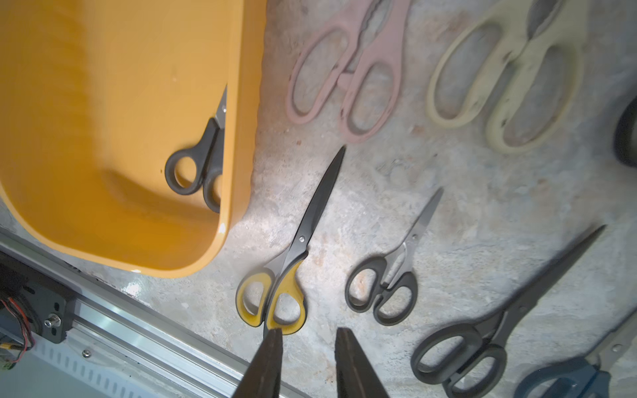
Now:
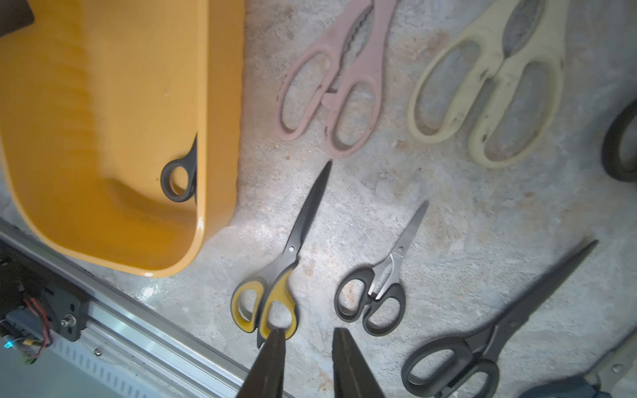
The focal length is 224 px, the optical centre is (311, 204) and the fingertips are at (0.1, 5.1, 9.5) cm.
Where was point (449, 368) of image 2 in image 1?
[458, 355]
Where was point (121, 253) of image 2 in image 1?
[123, 251]
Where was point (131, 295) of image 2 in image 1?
[123, 292]
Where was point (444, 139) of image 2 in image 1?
[463, 124]
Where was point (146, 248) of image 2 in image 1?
[151, 246]
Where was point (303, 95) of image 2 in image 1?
[317, 76]
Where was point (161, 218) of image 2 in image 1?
[165, 213]
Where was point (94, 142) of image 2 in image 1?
[90, 128]
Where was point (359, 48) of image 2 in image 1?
[378, 27]
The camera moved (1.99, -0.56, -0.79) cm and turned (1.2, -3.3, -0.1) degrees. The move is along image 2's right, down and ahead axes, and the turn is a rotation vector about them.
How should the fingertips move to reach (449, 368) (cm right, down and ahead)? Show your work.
In image 1: (458, 355)
Lens distortion: small
Without the rotation = (458, 355) rotated by (-1.2, 3.3, 0.1) degrees = (479, 369)
Disparity in x = 479 − 449 = 30 px
Pixels from centre = 479 − 311 = 168 px
Depth = (focal length × move right − pixels from centre × move ahead) ÷ disparity = (224 × 1.99 − 168 × (-0.79)) ÷ 30 = (445.76 − (-132.72)) ÷ 30 = 578.48 ÷ 30 = 19.3 cm
Right of the camera ≈ 11.9 cm
Down from the camera ≈ 13.2 cm
From the fingertips = (right, down, depth) − fingertips = (11.9, 13.2, 19.3) − (0.1, 5.1, 9.5) = (11.8, 8.1, 9.8) cm
Is that point where the fingertips would close? no
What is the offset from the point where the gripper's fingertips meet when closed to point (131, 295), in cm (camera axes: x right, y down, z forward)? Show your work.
In image 1: (123, 292)
Lens distortion: small, but non-square pixels can throw off triangulation
Depth by eye ≈ 25.8 cm
Right of the camera ≈ -20.9 cm
Down from the camera ≈ 9.8 cm
From the fingertips = (right, down, depth) − fingertips = (-20.9, 9.8, 25.8) − (0.1, 5.1, 9.5) = (-21.0, 4.7, 16.3) cm
Is that point where the fingertips would close? no
